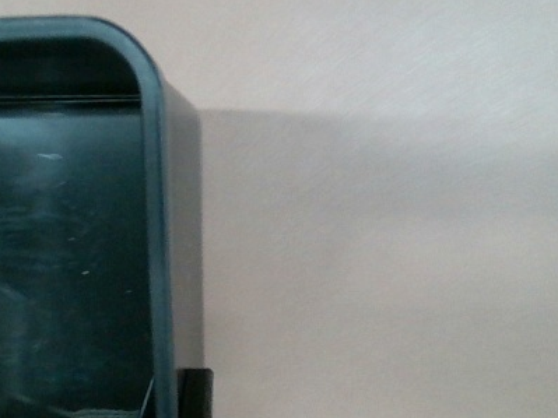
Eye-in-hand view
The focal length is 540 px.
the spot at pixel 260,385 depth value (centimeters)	25.3
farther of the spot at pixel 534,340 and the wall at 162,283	spot at pixel 534,340
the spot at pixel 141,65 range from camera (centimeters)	9.6
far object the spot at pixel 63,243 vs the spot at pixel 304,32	spot at pixel 304,32
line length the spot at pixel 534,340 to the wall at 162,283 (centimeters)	21.8
